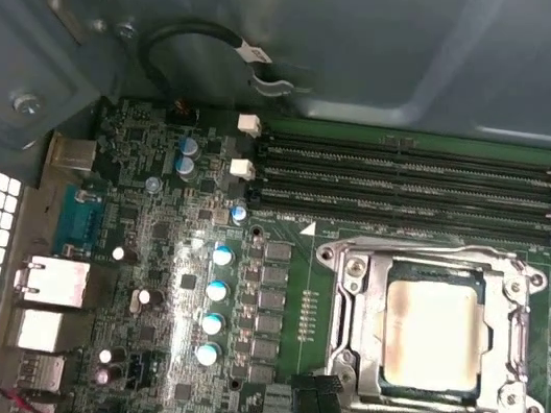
Question: Find the true width of the cpu located at [432, 329].
A. 0.009 m
B. 0.041 m
C. 0.019 m
D. 0.087 m
Answer: B. 0.041 m

Question: How far is it from the green motherboard located at [157, 282] over to the cpu located at [432, 329]?
A. 0.122 m
B. 0.236 m
Answer: A. 0.122 m

